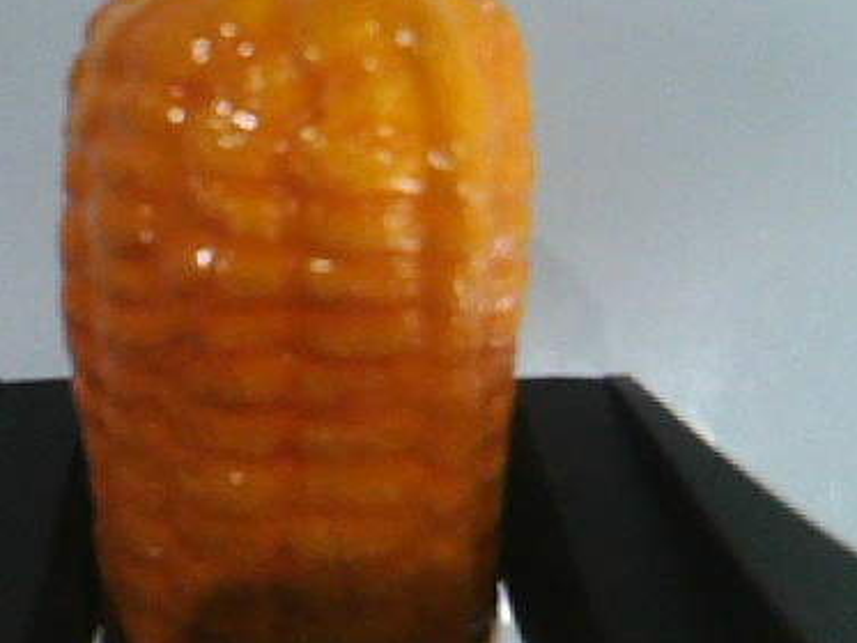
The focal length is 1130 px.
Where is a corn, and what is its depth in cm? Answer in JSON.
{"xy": [304, 171], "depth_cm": 8.4}
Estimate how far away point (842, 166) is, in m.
0.166
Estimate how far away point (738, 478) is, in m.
0.090
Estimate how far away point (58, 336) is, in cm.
18.5
